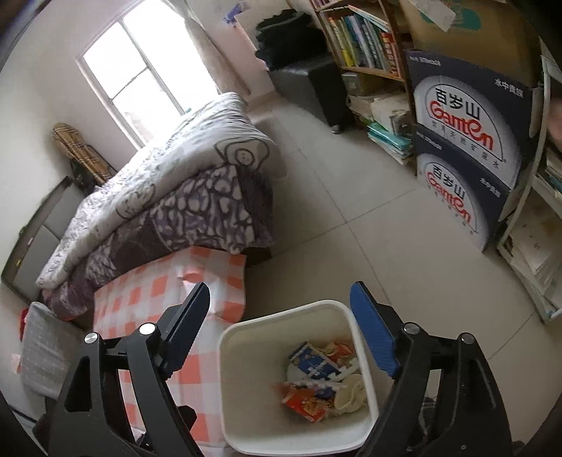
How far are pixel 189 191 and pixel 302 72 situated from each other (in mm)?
812

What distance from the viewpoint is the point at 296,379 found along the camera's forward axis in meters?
0.400

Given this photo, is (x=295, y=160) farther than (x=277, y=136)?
No

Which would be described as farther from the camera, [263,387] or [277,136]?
[277,136]

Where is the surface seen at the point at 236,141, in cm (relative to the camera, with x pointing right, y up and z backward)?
(-12.1, 24.2, -54.8)

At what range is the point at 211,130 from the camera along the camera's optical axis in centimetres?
60.7

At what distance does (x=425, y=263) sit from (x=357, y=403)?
39.3 centimetres

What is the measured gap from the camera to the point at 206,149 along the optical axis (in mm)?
521

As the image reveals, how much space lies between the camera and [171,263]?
1.711ft

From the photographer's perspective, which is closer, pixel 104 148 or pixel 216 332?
pixel 216 332

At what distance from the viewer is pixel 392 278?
513 mm

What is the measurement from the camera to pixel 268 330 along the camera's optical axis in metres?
0.326

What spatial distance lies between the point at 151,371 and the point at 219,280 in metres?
0.419

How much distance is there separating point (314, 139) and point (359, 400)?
3.853 ft

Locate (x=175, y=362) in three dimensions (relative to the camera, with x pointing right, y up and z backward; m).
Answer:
(-0.043, -0.053, -0.068)

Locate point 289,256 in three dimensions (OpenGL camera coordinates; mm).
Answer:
(25, -84, -705)

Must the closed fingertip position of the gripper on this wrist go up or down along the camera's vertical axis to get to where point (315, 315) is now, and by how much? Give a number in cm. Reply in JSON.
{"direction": "down", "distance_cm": 9.1}

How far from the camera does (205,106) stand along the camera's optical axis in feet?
4.294

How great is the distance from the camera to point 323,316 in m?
0.310

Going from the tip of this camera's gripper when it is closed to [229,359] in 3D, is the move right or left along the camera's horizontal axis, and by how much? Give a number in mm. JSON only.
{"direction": "left", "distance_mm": 86}

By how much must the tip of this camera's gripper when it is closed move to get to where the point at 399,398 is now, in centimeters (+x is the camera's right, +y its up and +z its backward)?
(3.3, -1.2, 8.8)

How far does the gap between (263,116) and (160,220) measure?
5.256ft

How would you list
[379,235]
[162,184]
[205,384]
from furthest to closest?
[379,235], [162,184], [205,384]

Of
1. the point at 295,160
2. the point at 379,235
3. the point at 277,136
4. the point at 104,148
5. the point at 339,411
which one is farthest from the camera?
the point at 104,148

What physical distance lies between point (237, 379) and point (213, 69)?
7.726 ft

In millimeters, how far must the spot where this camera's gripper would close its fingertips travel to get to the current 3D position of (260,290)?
562

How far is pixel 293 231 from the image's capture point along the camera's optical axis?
0.768 meters
